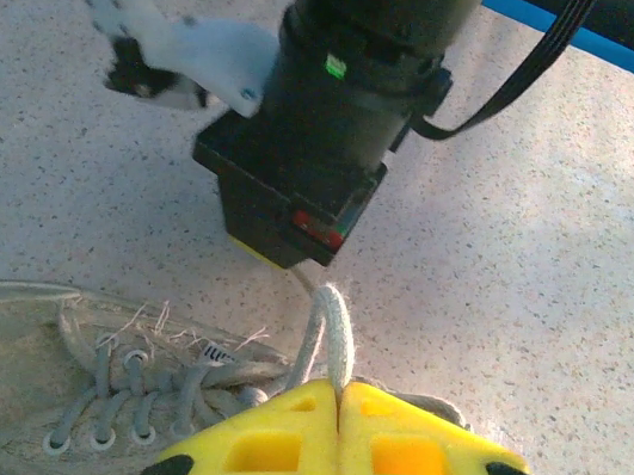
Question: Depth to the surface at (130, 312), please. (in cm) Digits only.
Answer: 20.4

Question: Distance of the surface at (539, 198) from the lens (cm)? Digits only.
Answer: 36.1

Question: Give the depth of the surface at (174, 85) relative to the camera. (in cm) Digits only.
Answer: 20.0

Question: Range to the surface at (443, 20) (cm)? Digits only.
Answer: 13.5

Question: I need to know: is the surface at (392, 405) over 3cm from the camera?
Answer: yes

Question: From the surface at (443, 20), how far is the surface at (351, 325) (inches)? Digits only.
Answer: 7.0

